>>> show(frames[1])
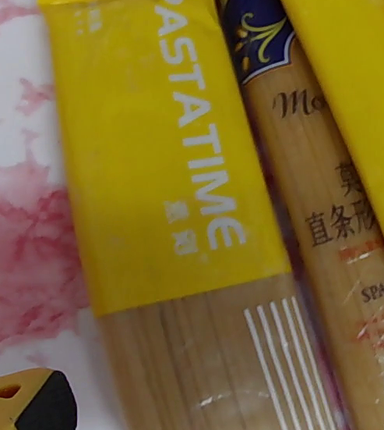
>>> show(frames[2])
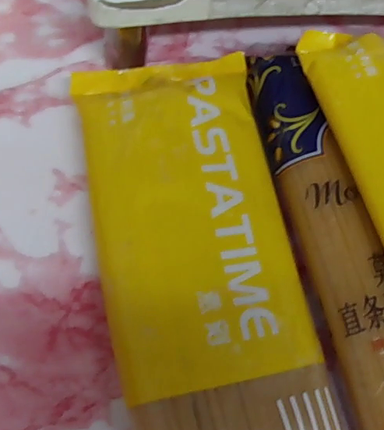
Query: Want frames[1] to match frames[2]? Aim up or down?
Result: up
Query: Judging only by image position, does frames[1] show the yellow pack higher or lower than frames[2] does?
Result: higher
